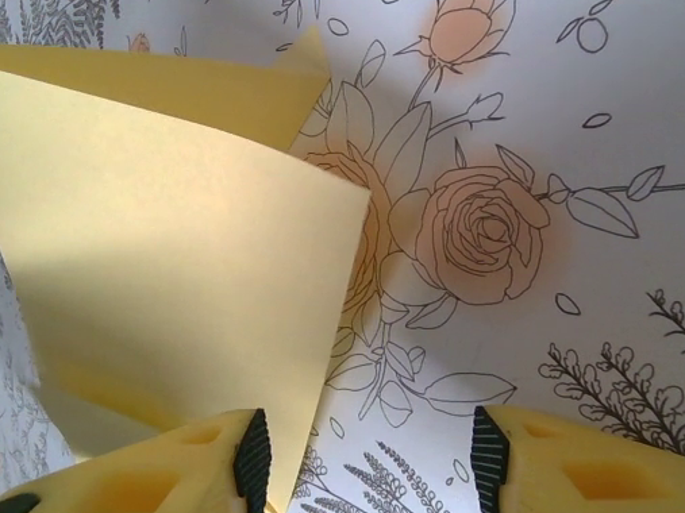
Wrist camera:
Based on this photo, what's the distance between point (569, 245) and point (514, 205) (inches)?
~0.5 inches.

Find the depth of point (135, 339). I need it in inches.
~5.6 inches.

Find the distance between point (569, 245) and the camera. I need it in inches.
~3.3 inches.

